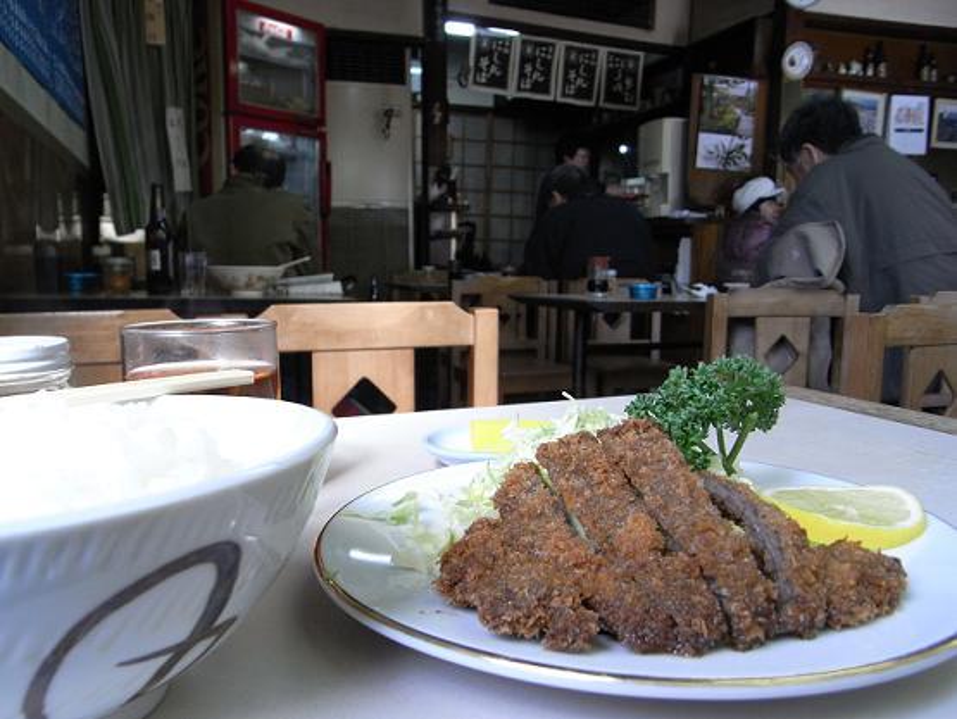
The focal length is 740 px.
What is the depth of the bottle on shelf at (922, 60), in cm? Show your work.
Edge pixels: (923, 44), (922, 80)
Physical span ~ 35.9 cm
Apparent span = sqrt((923 - 922)**2 + (80 - 44)**2) = 36 px
Distance from the camera = focal length * physical span / apparent span = 740 * 35.9 / 36 = 737.9 cm
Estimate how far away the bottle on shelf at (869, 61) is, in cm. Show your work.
Edge pixels: (867, 47), (869, 77)
Physical span ~ 29.3 cm
Apparent span = sqrt((869 - 867)**2 + (77 - 47)**2) = 30 px
Distance from the camera = focal length * physical span / apparent span = 740 * 29.3 / 30 = 722.7 cm
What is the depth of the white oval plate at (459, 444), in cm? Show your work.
Edge pixels: (424, 439), (497, 456)
Physical span ~ 9.3 cm
Apparent span = sqrt((497 - 424)**2 + (456 - 439)**2) = 75 px
Distance from the camera = focal length * physical span / apparent span = 740 * 9.3 / 75 = 91.8 cm
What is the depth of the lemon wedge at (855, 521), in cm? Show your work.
Edge pixels: (764, 498), (920, 503)
Physical span ~ 13.0 cm
Apparent span = sqrt((920 - 764)**2 + (503 - 498)**2) = 156 px
Distance from the camera = focal length * physical span / apparent span = 740 * 13.0 / 156 = 61.7 cm
